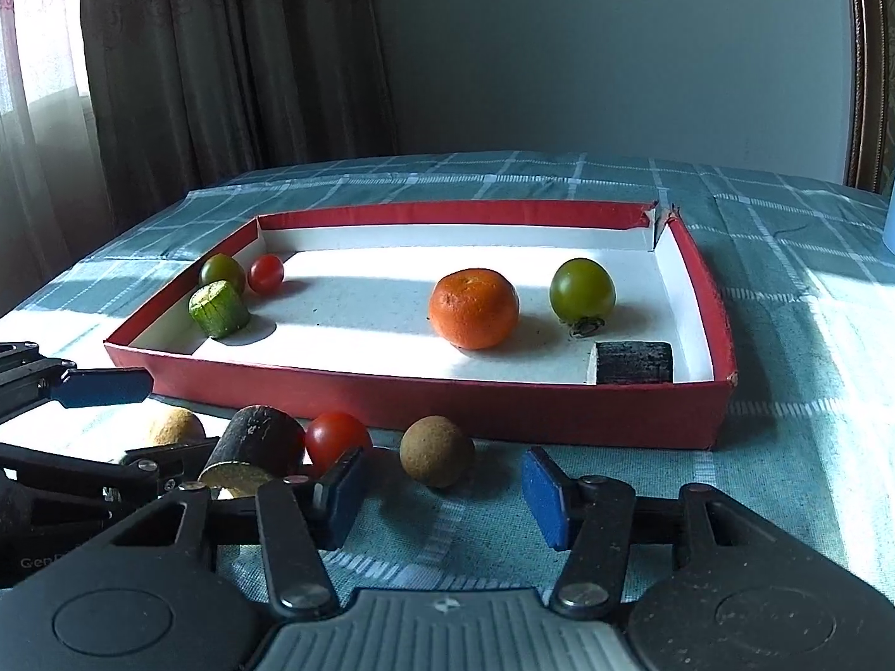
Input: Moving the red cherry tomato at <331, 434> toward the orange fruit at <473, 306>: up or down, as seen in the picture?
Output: up
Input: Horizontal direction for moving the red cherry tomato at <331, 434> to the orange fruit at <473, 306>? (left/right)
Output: right
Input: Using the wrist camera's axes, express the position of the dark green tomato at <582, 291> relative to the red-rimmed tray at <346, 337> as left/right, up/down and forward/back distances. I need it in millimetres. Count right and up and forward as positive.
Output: 122, 22, -31
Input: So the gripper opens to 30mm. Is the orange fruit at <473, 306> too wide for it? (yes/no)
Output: Yes
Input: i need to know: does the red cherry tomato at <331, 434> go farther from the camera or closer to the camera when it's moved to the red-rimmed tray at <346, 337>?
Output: farther
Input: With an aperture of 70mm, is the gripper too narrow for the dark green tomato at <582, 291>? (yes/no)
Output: No
